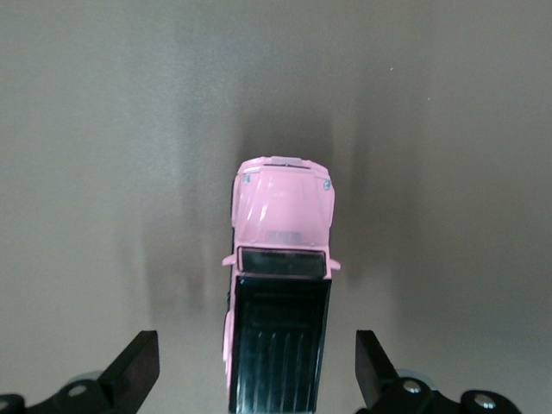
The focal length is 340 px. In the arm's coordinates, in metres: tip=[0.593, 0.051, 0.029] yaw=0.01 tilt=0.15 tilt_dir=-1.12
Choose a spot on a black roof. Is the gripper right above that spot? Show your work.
Black roof: at (278, 293)
Where the gripper would land: (257, 337)
Offset right in the picture ≈ 0.009 m
Offset up in the picture ≈ 0.033 m
Picture right, in the arm's axes = (cos(yaw), sin(yaw)) = (cos(0.01), sin(0.01)) = (1.000, 0.010)
Picture up, in the arm's axes = (-sin(yaw), cos(yaw)) = (-0.010, 1.000)
Move = offset right * picture right + offset up * picture up = 0.009 * (1.000, 0.010) + 0.033 * (-0.010, 1.000) = (0.009, 0.033) m
New position = tip + move = (0.593, 0.051) + (0.009, 0.033) = (0.602, 0.084) m
Distance to move = sqrt(0.009^2 + 0.033^2) = 0.034 m
Lined up (within 0.02 m)? 0.034 >= 0.02, so no
